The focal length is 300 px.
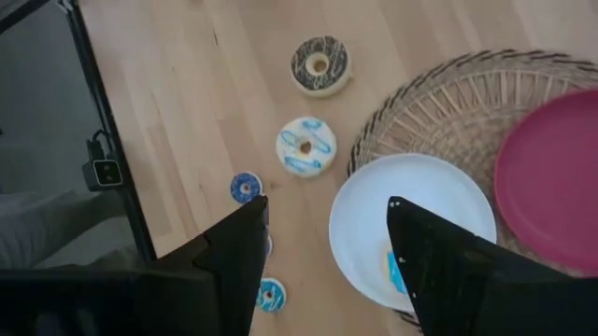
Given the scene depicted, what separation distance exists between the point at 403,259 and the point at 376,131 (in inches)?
12.95

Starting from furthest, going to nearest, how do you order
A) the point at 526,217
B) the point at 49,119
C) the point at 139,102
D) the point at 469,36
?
the point at 49,119, the point at 139,102, the point at 469,36, the point at 526,217

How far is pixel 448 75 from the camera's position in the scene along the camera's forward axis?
38.1 cm

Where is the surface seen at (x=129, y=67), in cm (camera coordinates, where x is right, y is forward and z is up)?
(-29.1, 51.3, 17.1)

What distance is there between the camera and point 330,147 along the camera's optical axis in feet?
1.308

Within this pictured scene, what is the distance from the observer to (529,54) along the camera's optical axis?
359mm

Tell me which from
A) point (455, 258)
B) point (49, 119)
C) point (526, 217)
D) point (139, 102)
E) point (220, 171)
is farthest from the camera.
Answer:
point (49, 119)

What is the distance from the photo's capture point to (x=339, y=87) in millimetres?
404

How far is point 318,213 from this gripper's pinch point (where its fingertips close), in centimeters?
32.5

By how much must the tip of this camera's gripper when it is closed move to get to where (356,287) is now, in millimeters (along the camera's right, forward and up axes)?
(62, 274, -135)

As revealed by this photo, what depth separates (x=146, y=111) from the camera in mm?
504

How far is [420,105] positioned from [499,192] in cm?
14.1

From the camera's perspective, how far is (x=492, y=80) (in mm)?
369

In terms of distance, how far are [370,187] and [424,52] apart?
19.0 cm

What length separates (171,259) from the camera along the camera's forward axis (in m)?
0.062

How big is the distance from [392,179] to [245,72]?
268 mm

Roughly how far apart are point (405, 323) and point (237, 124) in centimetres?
36.7

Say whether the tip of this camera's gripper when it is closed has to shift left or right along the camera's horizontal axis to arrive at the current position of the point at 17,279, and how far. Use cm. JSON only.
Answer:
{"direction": "left", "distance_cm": 4.2}

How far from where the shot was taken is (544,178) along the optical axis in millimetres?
349

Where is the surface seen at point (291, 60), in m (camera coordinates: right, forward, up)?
(-0.012, 0.440, 0.156)

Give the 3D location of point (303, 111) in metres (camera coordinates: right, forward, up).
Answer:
(0.006, 0.436, 0.080)

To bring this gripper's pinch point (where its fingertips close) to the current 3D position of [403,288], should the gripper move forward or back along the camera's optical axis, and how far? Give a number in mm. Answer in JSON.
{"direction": "forward", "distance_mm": 254}

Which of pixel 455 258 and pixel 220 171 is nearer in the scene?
pixel 455 258

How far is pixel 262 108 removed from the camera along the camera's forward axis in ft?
1.481

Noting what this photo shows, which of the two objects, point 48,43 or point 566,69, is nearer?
point 566,69

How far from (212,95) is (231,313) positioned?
44.1 centimetres

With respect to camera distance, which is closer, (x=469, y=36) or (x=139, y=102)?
(x=469, y=36)
